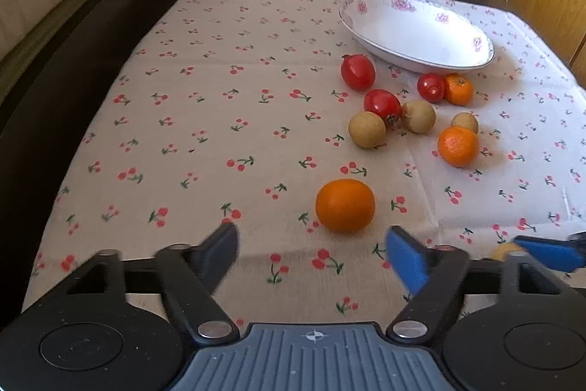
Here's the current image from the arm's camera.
Pushing the white floral plate seen at (412, 32) to the brown round fruit seen at (461, 120) moves it, in depth from the camera, closer
In this photo, the way the red fruit seen at (358, 74) must go, left or right, to reach the cherry-print cloth seen at (225, 116) is left.
Horizontal move in the image needed to bring the white floral plate seen at (412, 32) to the cherry-print cloth seen at (225, 116): left.
In this picture, the cherry-print cloth seen at (225, 116) is positioned, with respect to the brown round fruit seen at (461, 120), to the left.
Toward the white floral plate seen at (412, 32), the cherry-print cloth seen at (225, 116) must move in the image in this vertical direction: up.
The brown round fruit seen at (461, 120) is the target; the vertical direction the white floral plate seen at (412, 32) needs to travel in the image is down.
In distance from the camera, the cherry-print cloth seen at (225, 116) compared with the white floral plate seen at (412, 32) is closer.
